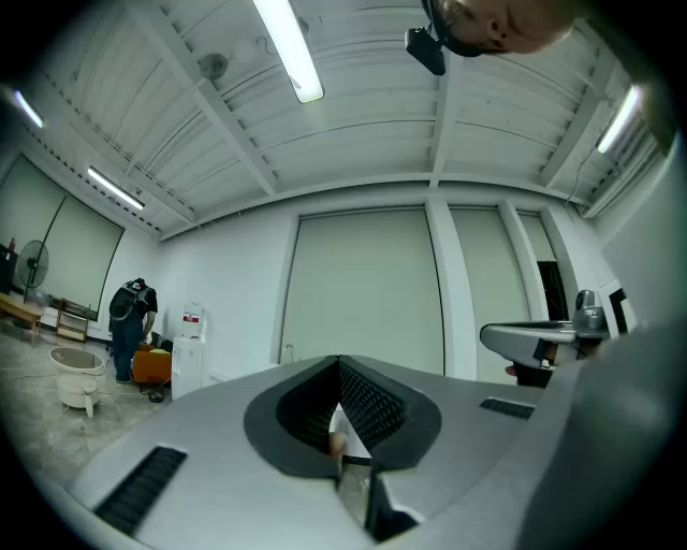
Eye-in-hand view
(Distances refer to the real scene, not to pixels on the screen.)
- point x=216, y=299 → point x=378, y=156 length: 2.51 meters
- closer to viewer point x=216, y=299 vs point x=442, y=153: point x=442, y=153
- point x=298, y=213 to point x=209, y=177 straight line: 1.36 meters
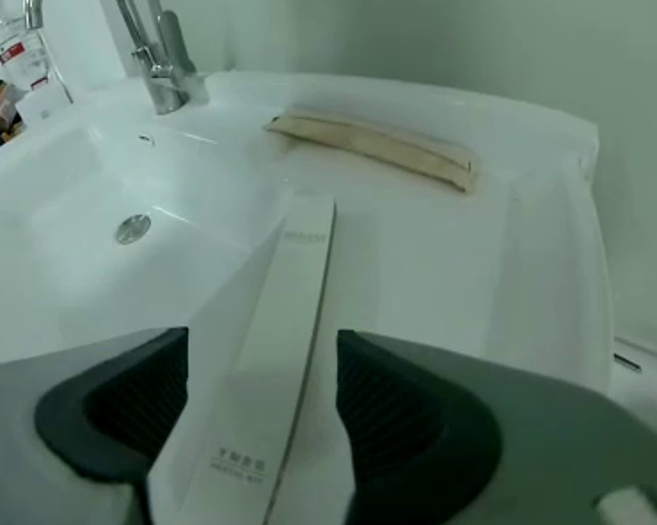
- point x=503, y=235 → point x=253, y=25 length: 0.47 meters
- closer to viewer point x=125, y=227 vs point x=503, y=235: point x=503, y=235
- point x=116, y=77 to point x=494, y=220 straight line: 0.78 meters
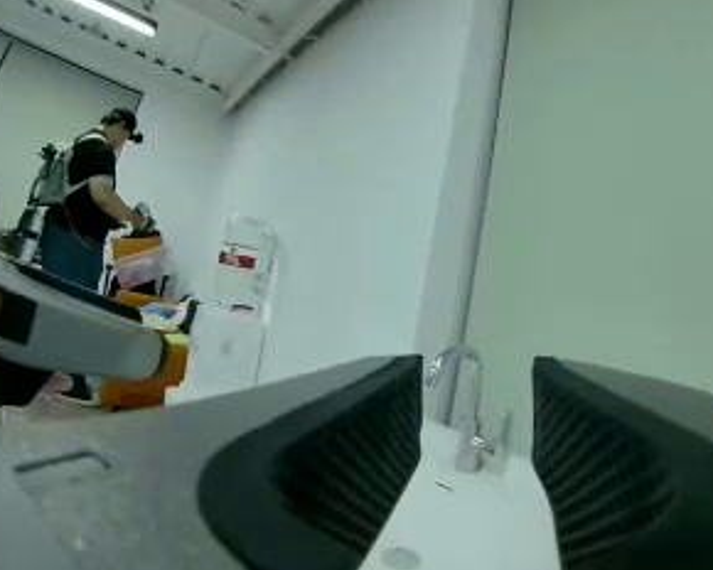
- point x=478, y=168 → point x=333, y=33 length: 1.72 meters
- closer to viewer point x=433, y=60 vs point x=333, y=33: point x=433, y=60
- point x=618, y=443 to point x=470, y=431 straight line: 0.72 meters
